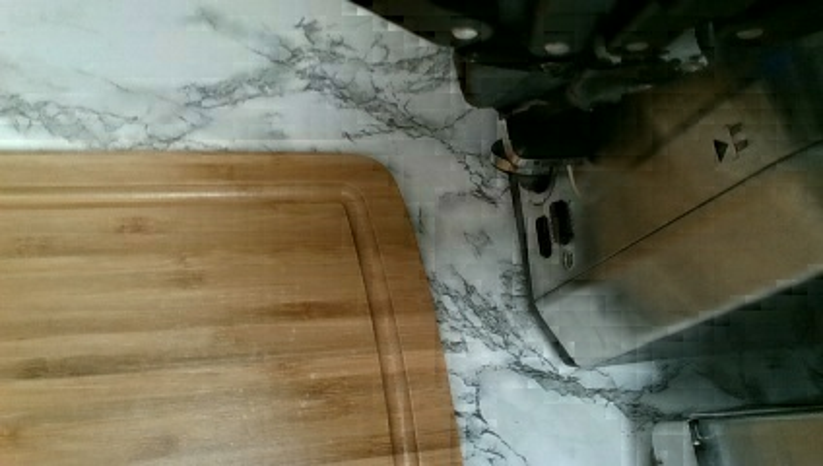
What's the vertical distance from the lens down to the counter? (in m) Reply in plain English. It's 0.253 m up.
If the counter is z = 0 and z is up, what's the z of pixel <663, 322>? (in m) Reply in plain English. It's 0.087 m up.
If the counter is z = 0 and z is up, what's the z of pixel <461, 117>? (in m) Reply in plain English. It's 0.000 m up.
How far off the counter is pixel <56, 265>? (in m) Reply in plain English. Its height is 0.018 m.
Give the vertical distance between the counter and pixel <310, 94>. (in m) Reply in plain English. It's 0.000 m up.
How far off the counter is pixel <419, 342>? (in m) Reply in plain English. It's 0.017 m up.
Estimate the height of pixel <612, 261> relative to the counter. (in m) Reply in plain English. Its height is 0.085 m.
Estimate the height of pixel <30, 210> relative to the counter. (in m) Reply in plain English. Its height is 0.019 m.
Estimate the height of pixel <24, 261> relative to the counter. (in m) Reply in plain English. It's 0.019 m up.
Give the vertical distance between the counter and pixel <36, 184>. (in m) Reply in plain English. Its height is 0.019 m.
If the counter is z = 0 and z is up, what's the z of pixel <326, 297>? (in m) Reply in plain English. Its height is 0.017 m.
